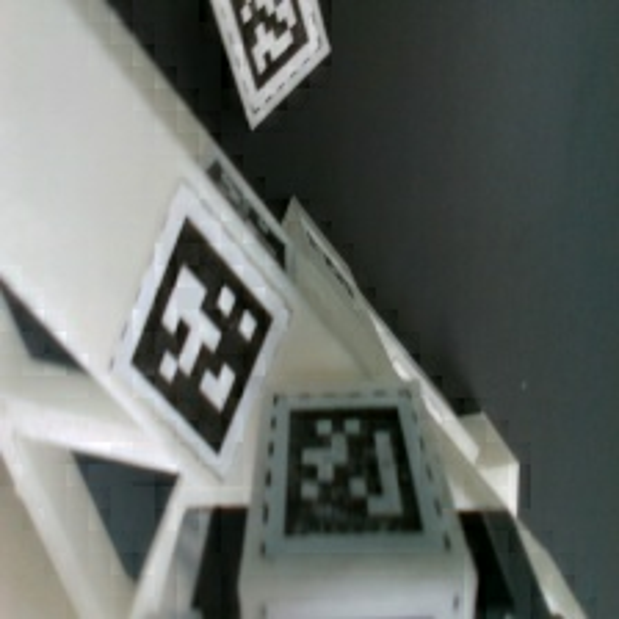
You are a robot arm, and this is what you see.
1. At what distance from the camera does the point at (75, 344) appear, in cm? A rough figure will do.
10 centimeters, roughly.
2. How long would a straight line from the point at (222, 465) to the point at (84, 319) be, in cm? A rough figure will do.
Around 3 centimeters.
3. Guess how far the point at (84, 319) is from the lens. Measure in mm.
I'd estimate 94 millimeters.
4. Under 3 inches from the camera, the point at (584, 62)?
no
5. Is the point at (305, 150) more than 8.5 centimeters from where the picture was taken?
yes
